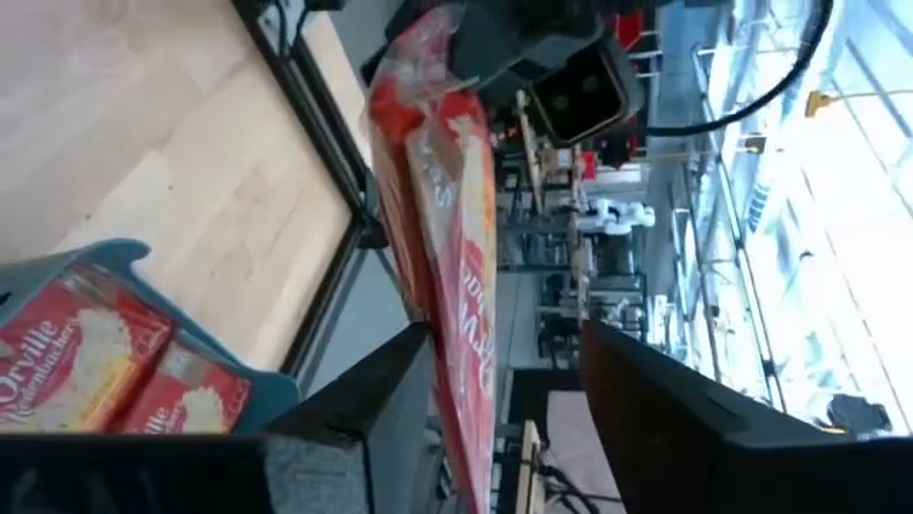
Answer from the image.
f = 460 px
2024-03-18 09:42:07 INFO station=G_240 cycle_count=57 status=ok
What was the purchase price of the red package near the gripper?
The price of the package cannot be determined from the photo.
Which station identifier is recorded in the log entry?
The recorded station identifier is G_240.
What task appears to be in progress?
Picking up or packing packaged goods
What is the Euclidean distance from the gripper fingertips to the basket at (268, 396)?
~42 centimeters.
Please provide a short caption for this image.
Gripper beside a red package in a workshop
